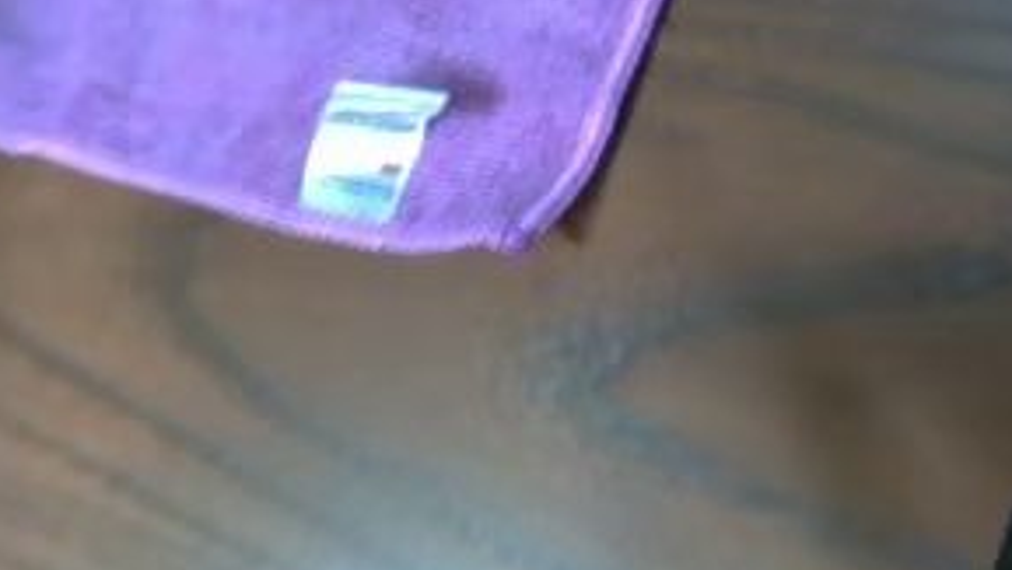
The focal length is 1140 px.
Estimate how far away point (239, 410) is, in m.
0.23
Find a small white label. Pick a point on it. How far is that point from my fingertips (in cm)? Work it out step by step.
Where the fingertips would meet: at (452, 565), depth ≈ 9.5 cm
Small white label: at (376, 117), depth ≈ 22.3 cm
Forward = object depth − fingertip depth = 22.3 − 9.5 = 12.8 cm
Right of the fingertips ≈ -1.5 cm
Down from the fingertips ≈ -4.1 cm
Straight-line distance = √(forward² + right² + down²) = √(12.8² + (-1.5)² + (-4.1)²) = 13.5 cm
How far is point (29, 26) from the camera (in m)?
0.27
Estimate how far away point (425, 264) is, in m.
0.22
